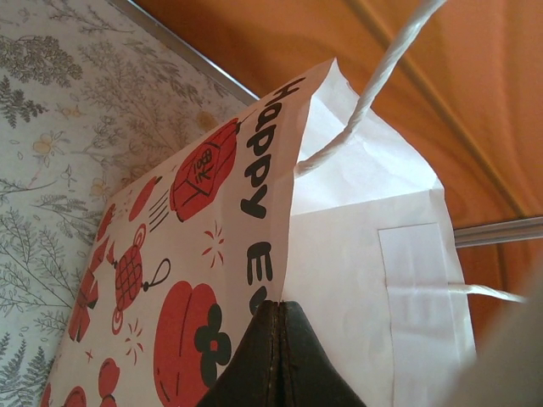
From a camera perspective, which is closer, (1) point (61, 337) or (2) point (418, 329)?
(2) point (418, 329)

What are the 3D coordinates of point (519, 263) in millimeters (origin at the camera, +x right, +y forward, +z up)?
(536, 708, -132)

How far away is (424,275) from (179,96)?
33.4 cm

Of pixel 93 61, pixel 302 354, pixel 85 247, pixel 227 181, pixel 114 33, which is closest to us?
pixel 302 354

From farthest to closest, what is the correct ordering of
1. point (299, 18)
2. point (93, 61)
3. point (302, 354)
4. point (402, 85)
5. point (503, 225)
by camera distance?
point (503, 225)
point (402, 85)
point (299, 18)
point (93, 61)
point (302, 354)

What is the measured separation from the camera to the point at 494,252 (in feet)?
2.475

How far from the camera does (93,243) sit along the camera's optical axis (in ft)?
0.956

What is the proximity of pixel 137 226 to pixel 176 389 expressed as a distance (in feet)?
0.363

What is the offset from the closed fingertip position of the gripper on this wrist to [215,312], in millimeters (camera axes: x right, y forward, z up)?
(-23, 31, -9)

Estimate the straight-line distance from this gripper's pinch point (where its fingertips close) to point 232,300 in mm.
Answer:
29

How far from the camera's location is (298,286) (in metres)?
0.265

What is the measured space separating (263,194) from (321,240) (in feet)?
0.461

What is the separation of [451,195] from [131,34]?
25.59 inches

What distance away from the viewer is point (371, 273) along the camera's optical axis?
0.746ft

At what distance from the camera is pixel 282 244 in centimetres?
10.6

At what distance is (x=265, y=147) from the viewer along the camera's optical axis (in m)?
0.133

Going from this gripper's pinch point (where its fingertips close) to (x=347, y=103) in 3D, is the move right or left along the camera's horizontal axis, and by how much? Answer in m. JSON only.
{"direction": "right", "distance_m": 0.033}

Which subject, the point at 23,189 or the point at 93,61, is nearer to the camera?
the point at 23,189

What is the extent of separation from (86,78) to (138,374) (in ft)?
0.966

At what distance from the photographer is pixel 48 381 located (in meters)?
0.245

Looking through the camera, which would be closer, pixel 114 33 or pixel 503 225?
pixel 114 33

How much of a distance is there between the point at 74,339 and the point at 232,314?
18.3cm

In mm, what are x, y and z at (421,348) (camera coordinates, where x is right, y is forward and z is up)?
(90, 198, -88)

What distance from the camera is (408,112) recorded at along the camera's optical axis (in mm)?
511

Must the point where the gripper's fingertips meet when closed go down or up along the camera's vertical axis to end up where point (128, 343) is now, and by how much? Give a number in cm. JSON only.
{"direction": "down", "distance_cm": 4.3}

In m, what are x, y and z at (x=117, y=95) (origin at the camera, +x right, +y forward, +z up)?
(-0.163, 0.347, 0.113)

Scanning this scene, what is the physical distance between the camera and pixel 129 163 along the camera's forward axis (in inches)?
13.40
